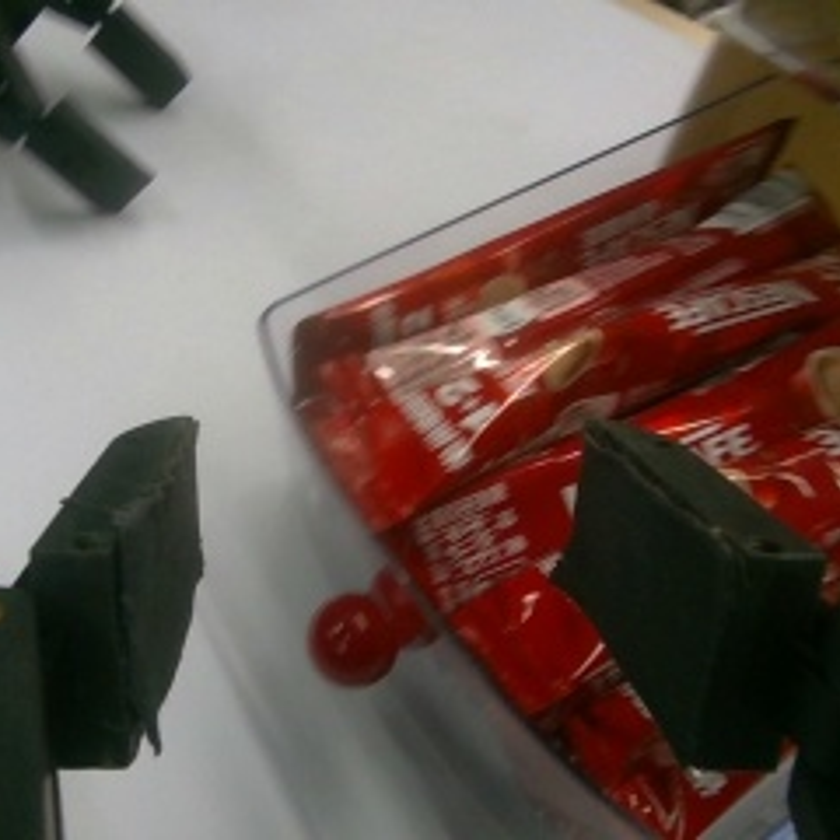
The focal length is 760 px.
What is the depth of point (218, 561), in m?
0.187
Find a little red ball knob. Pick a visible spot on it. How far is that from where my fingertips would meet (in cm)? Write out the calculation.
Where the fingertips would meet: pixel (377, 464), depth ≈ 11.2 cm
Little red ball knob: pixel (351, 638), depth ≈ 13.7 cm
Ahead = object depth − fingertip depth = 13.7 − 11.2 = 2.5 cm
Right of the fingertips ≈ -0.3 cm
Down from the fingertips ≈ 3.3 cm
Distance = √(ahead² + right² + down²) = √(2.5² + (-0.3)² + 3.3²) = 4.2 cm
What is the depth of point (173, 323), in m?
0.244
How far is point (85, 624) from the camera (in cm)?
6.9
